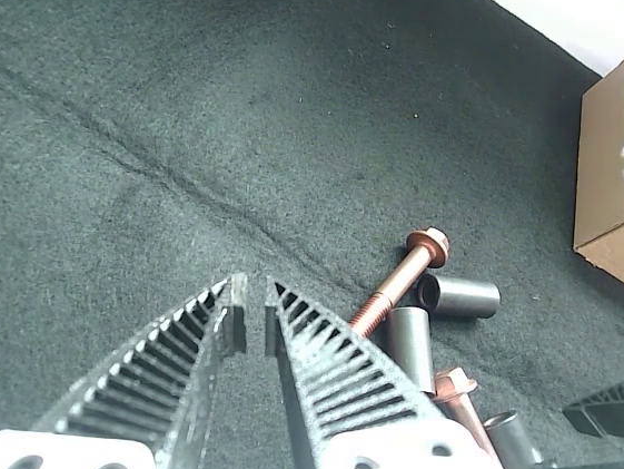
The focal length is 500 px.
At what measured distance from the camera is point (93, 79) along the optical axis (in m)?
0.195

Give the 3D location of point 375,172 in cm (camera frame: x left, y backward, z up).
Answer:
(-3.0, -24.0, 3.0)

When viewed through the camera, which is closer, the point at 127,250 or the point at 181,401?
the point at 181,401

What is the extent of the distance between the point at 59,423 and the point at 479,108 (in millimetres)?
279

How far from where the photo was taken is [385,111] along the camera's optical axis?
0.262m

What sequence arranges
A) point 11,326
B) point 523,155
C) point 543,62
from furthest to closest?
point 543,62 → point 523,155 → point 11,326

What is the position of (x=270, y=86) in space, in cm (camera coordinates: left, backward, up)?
(1.9, -23.5, 7.0)

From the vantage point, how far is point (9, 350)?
14.6 centimetres

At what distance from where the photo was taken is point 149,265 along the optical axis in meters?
0.174

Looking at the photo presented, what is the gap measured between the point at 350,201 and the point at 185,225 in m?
0.077

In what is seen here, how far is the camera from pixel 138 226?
0.583 feet

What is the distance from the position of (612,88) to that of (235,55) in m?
0.252

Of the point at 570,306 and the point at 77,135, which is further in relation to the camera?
the point at 570,306

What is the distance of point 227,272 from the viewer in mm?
185

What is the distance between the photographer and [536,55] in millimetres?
355

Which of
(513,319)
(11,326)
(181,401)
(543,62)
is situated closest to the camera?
(181,401)

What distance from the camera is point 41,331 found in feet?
0.497

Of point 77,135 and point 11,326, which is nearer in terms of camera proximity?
point 11,326

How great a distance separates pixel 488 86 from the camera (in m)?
0.313

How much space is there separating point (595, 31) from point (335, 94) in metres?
0.237

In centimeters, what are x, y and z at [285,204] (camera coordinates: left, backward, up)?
(1.1, -21.0, 1.3)

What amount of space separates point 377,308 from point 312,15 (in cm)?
16.3

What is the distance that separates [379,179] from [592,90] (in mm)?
209
